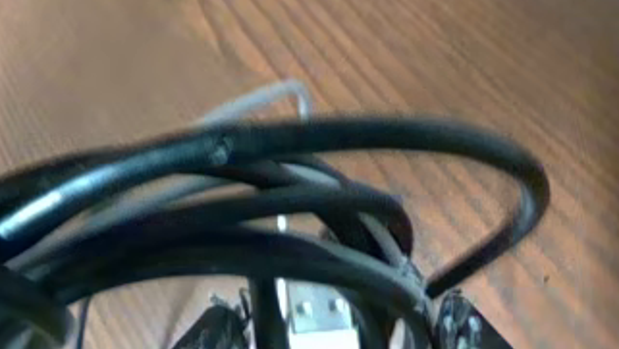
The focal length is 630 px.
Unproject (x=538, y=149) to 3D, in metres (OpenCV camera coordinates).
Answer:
(0.116, -0.013, 0.312)

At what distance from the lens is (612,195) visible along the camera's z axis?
293 millimetres

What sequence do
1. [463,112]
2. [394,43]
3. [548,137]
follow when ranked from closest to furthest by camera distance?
[548,137]
[463,112]
[394,43]

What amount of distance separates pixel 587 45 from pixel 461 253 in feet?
0.41

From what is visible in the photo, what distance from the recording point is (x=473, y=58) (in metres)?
0.34

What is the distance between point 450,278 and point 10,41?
0.38 m

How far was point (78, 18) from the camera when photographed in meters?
0.46

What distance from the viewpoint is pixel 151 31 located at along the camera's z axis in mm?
433

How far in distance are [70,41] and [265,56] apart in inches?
6.59

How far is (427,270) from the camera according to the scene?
319 mm

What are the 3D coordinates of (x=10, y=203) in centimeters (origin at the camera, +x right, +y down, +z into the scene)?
(-3.9, 0.4, 8.4)

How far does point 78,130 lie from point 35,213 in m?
0.37

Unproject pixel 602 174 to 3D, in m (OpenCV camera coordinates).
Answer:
(0.141, 0.000, 0.297)

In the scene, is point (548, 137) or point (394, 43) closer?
point (548, 137)

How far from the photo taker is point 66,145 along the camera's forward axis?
436 mm

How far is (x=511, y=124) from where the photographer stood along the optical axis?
320 mm

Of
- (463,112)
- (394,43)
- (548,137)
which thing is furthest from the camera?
(394,43)

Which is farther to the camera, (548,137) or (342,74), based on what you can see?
(342,74)

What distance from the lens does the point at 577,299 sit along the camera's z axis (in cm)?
28.9

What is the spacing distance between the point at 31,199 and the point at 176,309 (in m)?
0.30

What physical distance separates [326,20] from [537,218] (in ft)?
0.56

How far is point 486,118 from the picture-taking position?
32.6 centimetres
